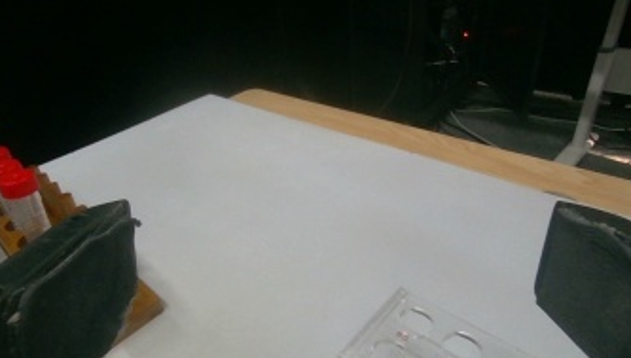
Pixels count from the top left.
<question>How far does the point at <336, 17> lie from the point of view of this shot? Roughly is fine. Write numbers in words.</question>
<answer>One thousand five hundred sixty-eight millimetres</answer>
<question>Is the camera closer to the point at <389, 141> than to the point at <162, 245>? Yes or no?</question>
<answer>No</answer>
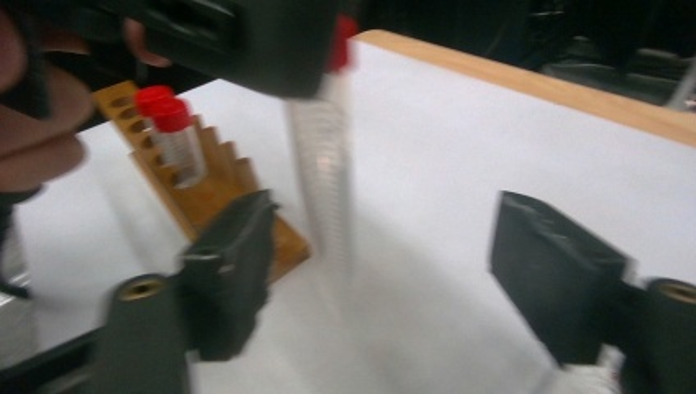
<question>How far does the point at <191, 225> lie from the point of view of this shot? Roughly is fine. Write numbers in words.</question>
<answer>One hundred ninety-two millimetres</answer>
<question>Is the camera closer to the point at <199, 288> than to the point at <73, 94>? Yes or no?</question>
<answer>Yes</answer>
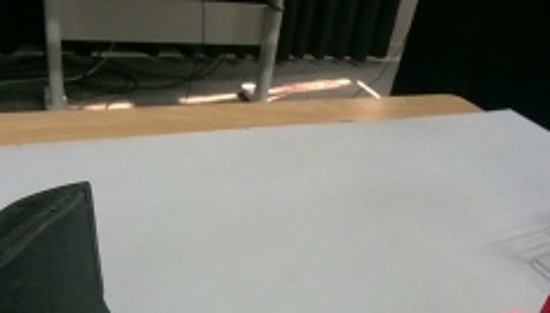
<question>How far does the point at <299, 12> lie from the point of view of this shot? Roughly is fine. Write numbers in words.</question>
<answer>Two thousand four hundred fifty-three millimetres</answer>
<question>Is the camera closer to the point at <506, 234> than to the point at <323, 311>? Yes or no?</question>
<answer>No</answer>
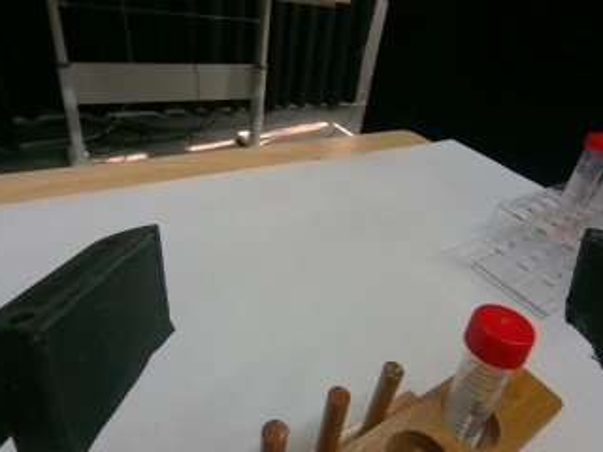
<question>How far does the point at <456, 66> lie from the point of view of this shot? Roughly is fine. Write numbers in words.</question>
<answer>One thousand three hundred fourteen millimetres</answer>
<question>Is the camera closer to the point at <534, 136> than to the point at <281, 91>? Yes or no?</question>
<answer>Yes</answer>
